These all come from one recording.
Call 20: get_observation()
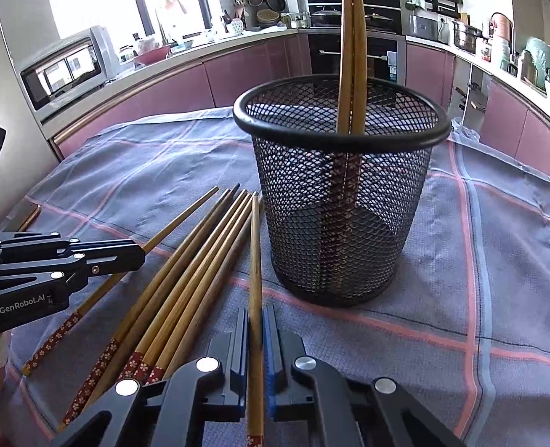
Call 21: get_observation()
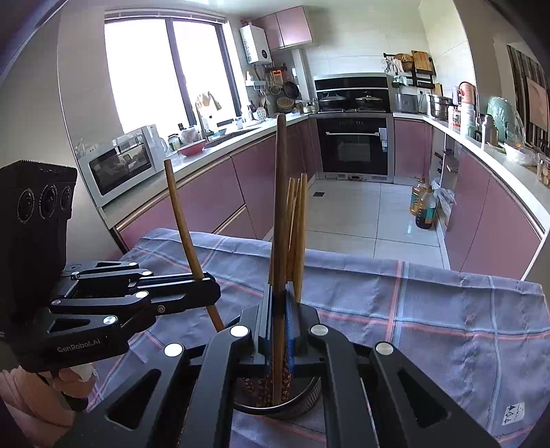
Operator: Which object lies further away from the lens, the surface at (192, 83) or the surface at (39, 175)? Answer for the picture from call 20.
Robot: surface at (192, 83)
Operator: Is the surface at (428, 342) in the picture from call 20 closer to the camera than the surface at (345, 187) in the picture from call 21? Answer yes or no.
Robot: Yes.
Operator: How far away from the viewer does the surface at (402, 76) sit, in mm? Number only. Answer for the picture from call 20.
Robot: 1726
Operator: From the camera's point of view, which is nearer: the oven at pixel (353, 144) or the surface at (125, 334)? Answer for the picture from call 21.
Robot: surface at (125, 334)
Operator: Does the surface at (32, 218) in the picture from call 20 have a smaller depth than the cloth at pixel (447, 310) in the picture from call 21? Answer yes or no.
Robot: No.
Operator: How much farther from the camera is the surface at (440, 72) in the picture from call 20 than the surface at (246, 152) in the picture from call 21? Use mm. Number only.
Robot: 323
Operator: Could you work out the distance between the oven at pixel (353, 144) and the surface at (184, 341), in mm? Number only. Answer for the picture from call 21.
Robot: 2291
